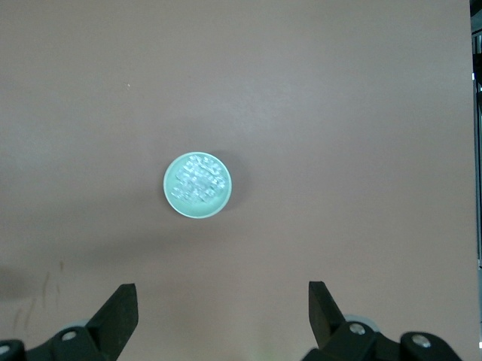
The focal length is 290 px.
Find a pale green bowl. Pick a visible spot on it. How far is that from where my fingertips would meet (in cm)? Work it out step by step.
Where the fingertips would meet: at (223, 287), depth ≈ 16.4 cm
Pale green bowl: at (203, 210), depth ≈ 61.3 cm
Forward = object depth − fingertip depth = 61.3 − 16.4 = 44.9 cm
Right of the fingertips ≈ -7.1 cm
Down from the fingertips ≈ 0.0 cm
Total distance = √(forward² + right² + down²) = √(44.9² + (-7.1)² + 0.0²) = 45.5 cm
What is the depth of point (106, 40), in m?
0.585
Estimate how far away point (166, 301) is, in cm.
66.7
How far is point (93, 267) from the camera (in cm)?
64.2
